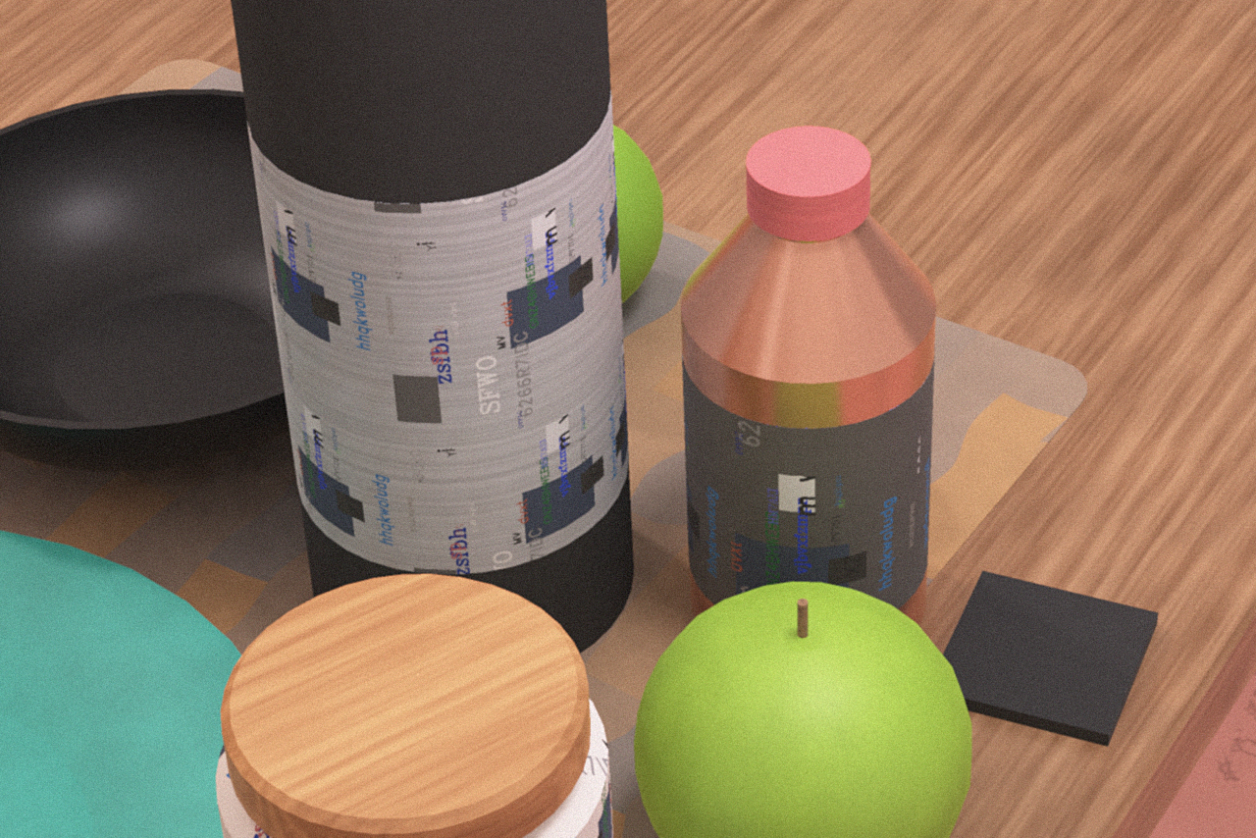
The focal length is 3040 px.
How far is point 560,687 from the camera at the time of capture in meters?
0.59

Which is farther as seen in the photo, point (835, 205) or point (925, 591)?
point (925, 591)

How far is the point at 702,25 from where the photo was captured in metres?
1.05

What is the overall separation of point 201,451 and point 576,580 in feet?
0.38

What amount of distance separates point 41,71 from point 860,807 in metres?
0.48

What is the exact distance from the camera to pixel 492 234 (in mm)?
710

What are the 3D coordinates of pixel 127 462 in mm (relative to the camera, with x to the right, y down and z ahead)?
(-137, 12, 831)

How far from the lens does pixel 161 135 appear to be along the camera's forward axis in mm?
946

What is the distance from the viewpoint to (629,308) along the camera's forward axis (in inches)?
36.38

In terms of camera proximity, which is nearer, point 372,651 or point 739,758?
point 372,651

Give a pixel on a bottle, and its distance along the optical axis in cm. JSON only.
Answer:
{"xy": [809, 388], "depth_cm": 73.6}

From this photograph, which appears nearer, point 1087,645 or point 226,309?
point 1087,645

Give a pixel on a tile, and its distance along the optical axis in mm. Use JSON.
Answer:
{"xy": [1048, 656], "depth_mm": 794}

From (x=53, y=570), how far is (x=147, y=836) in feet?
0.33

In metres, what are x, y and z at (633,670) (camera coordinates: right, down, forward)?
(0.001, 0.066, 0.801)

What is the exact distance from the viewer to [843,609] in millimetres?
710

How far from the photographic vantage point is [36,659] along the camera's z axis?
31.47 inches

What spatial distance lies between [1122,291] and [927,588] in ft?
0.48

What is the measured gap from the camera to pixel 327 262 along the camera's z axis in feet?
2.36
